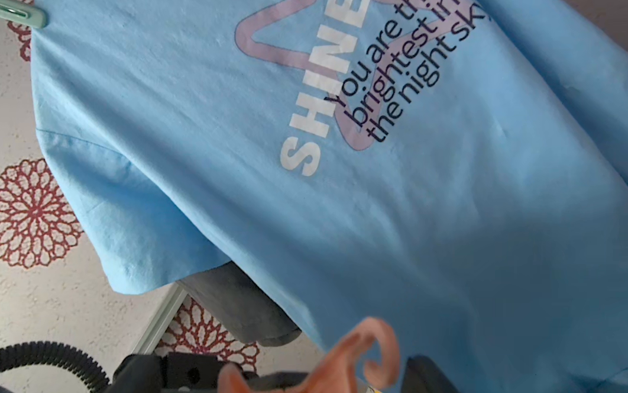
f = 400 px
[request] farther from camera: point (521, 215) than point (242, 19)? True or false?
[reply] True.
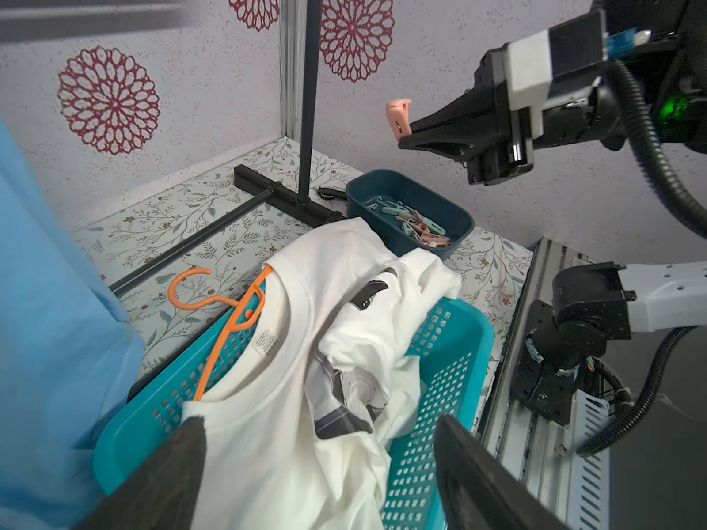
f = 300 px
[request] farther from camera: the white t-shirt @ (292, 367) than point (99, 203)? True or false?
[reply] False.
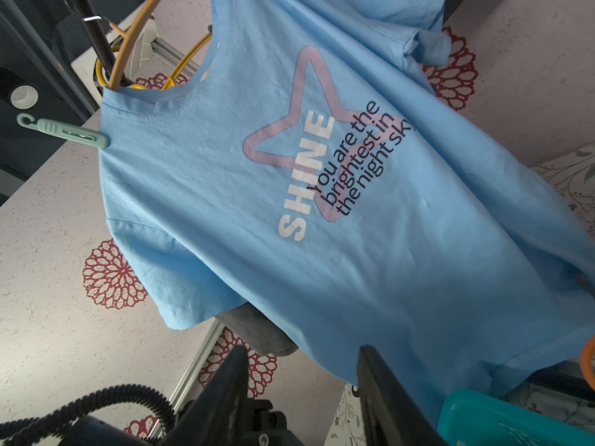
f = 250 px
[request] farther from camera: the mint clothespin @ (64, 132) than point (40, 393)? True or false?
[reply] False.
